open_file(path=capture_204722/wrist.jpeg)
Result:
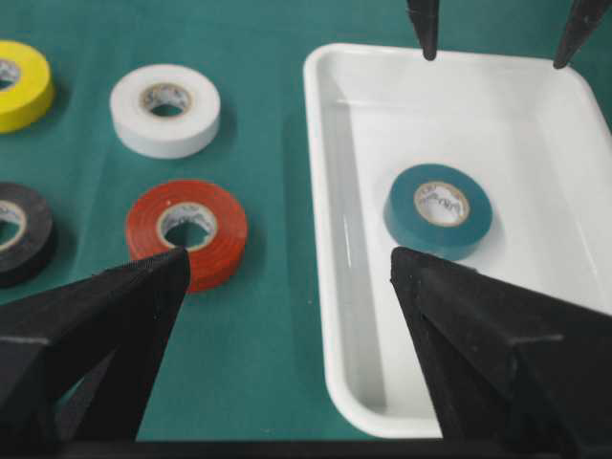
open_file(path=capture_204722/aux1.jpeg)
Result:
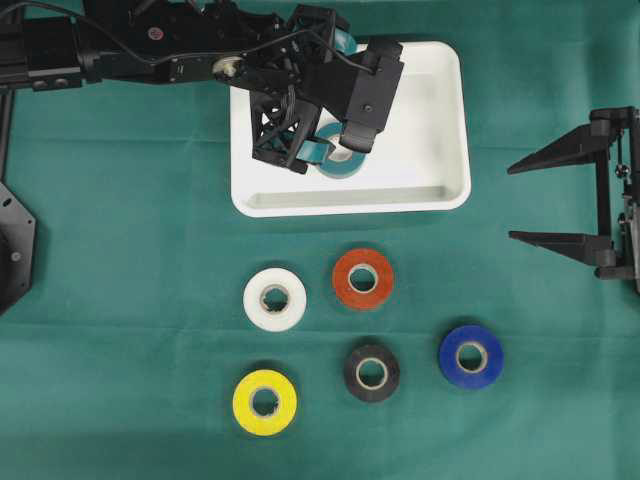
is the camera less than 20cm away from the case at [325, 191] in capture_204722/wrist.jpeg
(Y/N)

N.

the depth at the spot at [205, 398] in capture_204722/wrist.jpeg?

33.6cm.

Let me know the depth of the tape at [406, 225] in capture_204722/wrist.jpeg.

39.5cm.

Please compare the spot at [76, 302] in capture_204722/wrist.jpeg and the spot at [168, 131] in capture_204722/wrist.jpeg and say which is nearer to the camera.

The spot at [76, 302] in capture_204722/wrist.jpeg.

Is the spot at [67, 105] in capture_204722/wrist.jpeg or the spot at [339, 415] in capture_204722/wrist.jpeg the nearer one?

The spot at [339, 415] in capture_204722/wrist.jpeg.

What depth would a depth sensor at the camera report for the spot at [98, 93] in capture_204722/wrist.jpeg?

45.3cm.

